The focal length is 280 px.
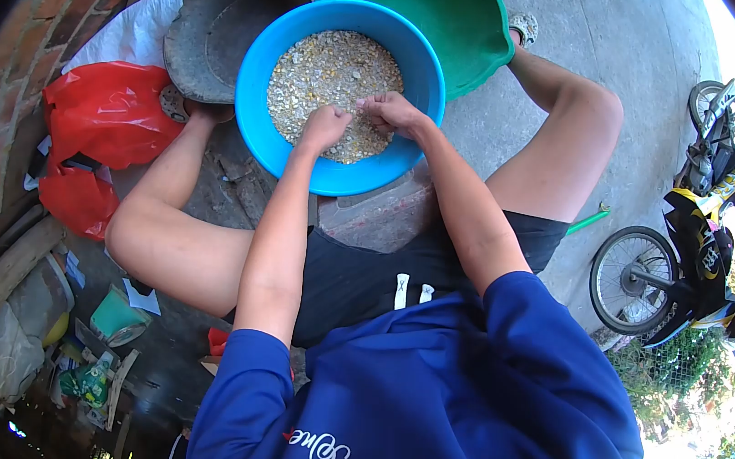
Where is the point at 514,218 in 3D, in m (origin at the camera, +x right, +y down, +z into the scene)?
(0.210, -0.018, 0.362)

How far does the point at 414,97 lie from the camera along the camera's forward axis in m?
0.543

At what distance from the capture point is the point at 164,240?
1.029ft

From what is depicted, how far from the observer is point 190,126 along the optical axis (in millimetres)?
515

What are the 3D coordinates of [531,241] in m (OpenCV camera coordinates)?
(0.236, 0.014, 0.355)

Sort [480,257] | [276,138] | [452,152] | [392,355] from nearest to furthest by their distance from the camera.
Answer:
[392,355] → [480,257] → [452,152] → [276,138]

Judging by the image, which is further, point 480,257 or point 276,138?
point 276,138

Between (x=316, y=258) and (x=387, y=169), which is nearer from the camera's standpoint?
(x=316, y=258)

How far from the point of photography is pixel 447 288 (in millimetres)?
373

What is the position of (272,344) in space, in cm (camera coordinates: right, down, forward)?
(-9.9, 11.9, 26.3)

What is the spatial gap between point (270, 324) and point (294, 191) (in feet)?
0.641

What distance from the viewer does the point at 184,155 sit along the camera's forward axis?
0.448 metres

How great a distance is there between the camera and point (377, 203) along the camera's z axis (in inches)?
19.42

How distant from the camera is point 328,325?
1.220ft

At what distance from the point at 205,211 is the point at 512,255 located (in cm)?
97.9

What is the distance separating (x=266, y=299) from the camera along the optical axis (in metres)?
0.291

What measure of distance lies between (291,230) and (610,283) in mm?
1516

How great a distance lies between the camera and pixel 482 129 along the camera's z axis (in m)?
0.832

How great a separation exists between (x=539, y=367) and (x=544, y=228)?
0.762 ft

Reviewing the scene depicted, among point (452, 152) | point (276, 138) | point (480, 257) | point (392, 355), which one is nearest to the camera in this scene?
point (392, 355)

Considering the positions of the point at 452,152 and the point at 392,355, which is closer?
the point at 392,355

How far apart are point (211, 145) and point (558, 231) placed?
91.4 centimetres

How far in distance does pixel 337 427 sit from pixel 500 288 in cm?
20.9
